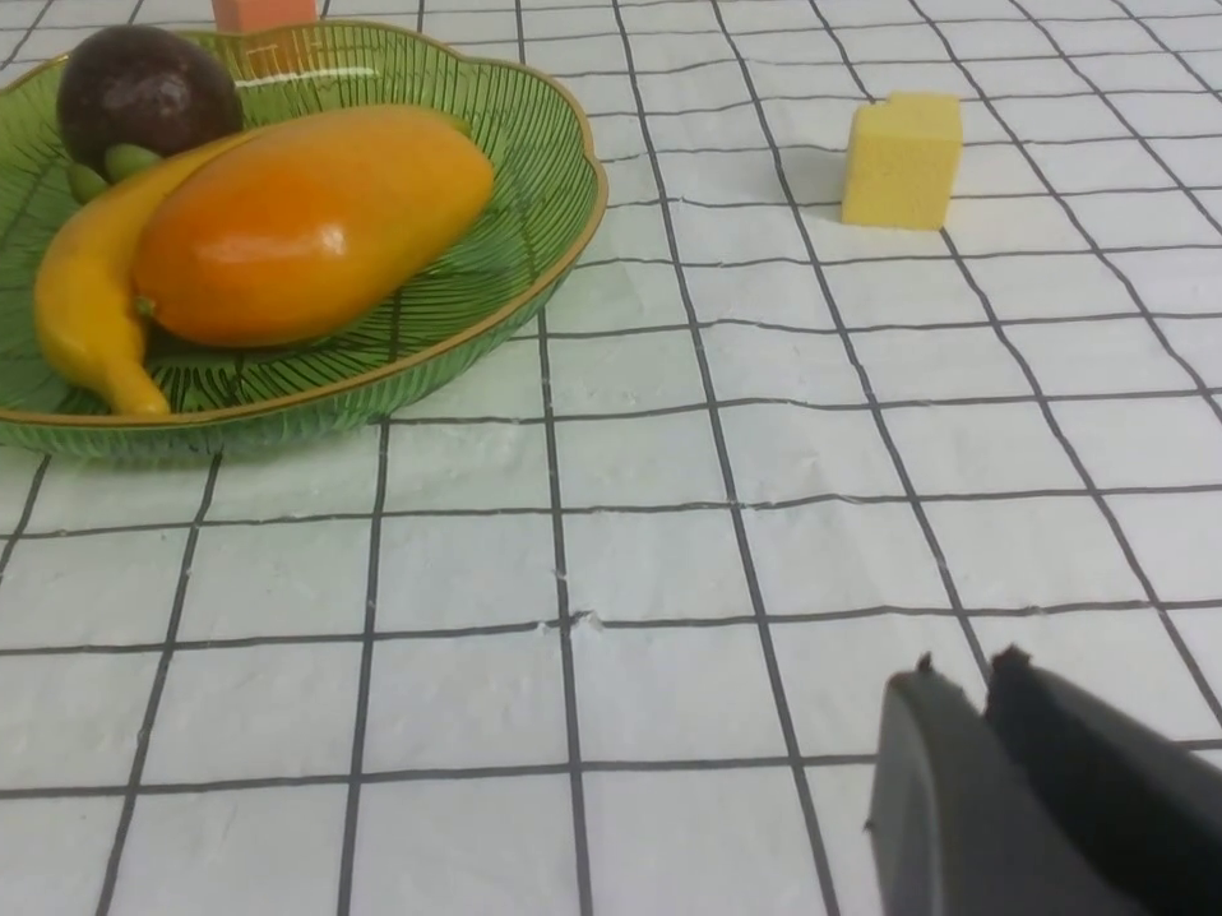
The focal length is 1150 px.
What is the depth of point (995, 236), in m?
0.41
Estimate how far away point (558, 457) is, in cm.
32.9
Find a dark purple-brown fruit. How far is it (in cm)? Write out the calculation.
Pixel: (144, 91)
Edge pixels: (56, 116), (222, 66)
Size in pixels = sqrt((222 - 56)^2 + (116 - 66)^2) = 173 px
Real size ≈ 5.9 cm
Depth = focal length * real size / size in pixels = 1150 * 5.9 / 173 = 39.2 cm
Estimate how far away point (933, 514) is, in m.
0.31
